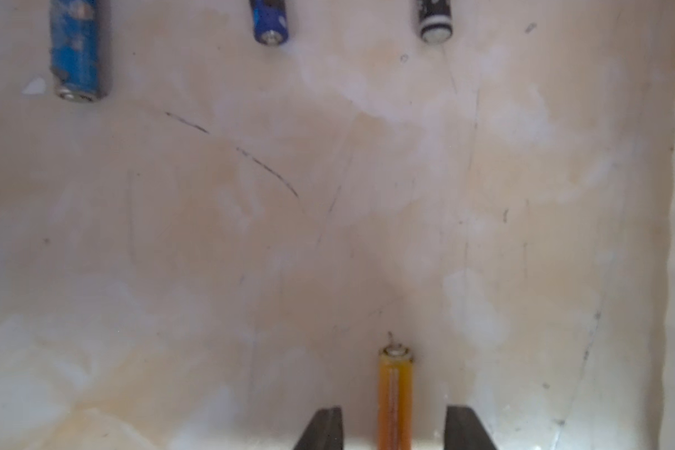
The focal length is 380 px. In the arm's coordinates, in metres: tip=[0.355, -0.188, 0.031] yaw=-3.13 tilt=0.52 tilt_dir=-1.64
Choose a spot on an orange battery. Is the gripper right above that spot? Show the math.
Orange battery: pixel (395, 440)
Spot straight below the gripper: (389, 403)
Gap right in the image: about 0.002 m
Gap up in the image: about -0.011 m
Image right, in the arm's axes = (cos(yaw), sin(yaw)) = (cos(-3.13), sin(-3.13)) = (-1.000, -0.012)
Image up, in the arm's axes = (-sin(yaw), cos(yaw)) = (0.012, -1.000)
Move = gap right * image right + gap up * image up = 0.002 * (-1.000, -0.012) + (-0.011) * (0.012, -1.000) = (-0.002, 0.011) m
Goal = tip + move = (0.355, -0.188) + (-0.002, 0.011) = (0.353, -0.177) m
Length of the move = sqrt((-0.002)^2 + 0.011^2) = 0.011 m
Lined up (within 0.02 m)? 0.011 < 0.02, so yes
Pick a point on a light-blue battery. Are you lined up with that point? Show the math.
Light-blue battery: pixel (76, 18)
Spot straight below the gripper: (389, 403)
Gap right in the image: about -0.091 m
Gap up in the image: about 0.105 m
Image right, in the arm's axes = (cos(yaw), sin(yaw)) = (cos(-3.13), sin(-3.13)) = (-1.000, -0.012)
Image up, in the arm's axes = (-sin(yaw), cos(yaw)) = (0.012, -1.000)
Move = gap right * image right + gap up * image up = -0.091 * (-1.000, -0.012) + 0.105 * (0.012, -1.000) = (0.092, -0.104) m
Goal = tip + move = (0.355, -0.188) + (0.092, -0.104) = (0.447, -0.292) m
Length of the move = sqrt(0.092^2 + (-0.104)^2) = 0.139 m
Lined up (within 0.02 m)? 0.139 >= 0.02, so no
